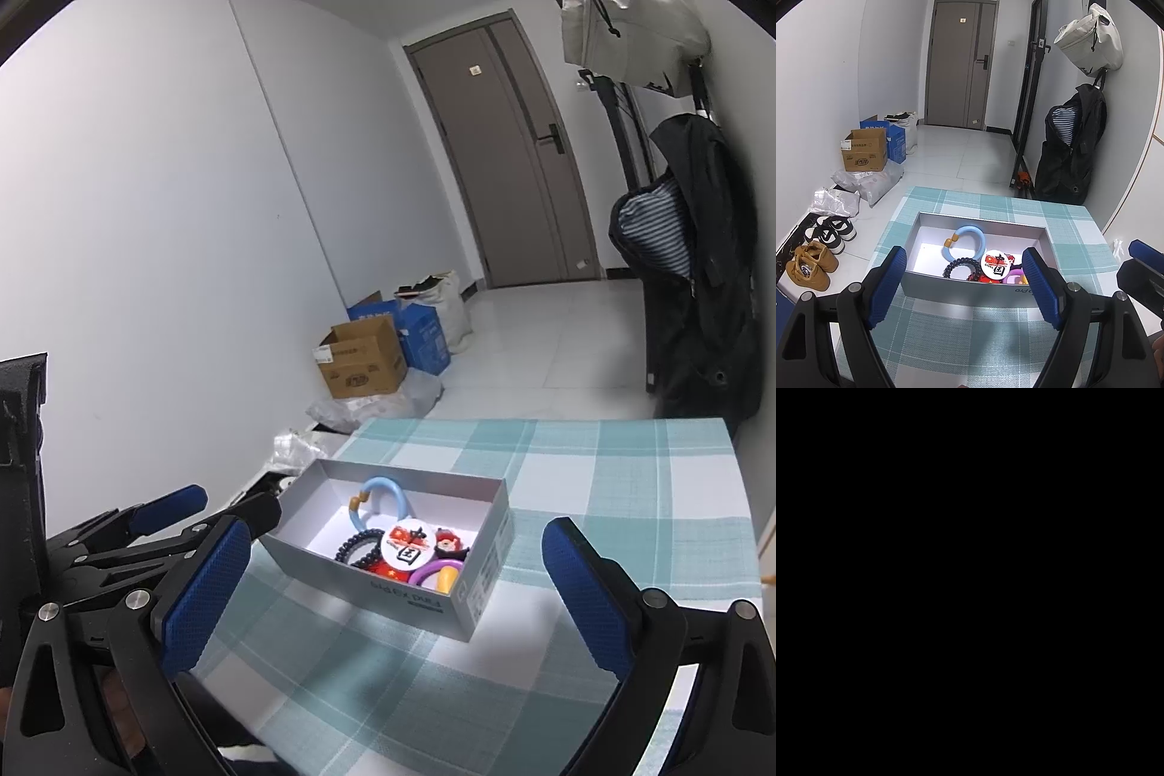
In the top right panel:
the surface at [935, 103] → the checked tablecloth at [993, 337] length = 264.7 cm
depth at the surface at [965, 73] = 206.7 cm
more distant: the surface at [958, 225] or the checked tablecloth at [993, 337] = the surface at [958, 225]
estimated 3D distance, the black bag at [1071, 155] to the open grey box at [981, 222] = 44.6 cm
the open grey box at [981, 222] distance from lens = 24.8 cm
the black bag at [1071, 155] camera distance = 52.2 cm
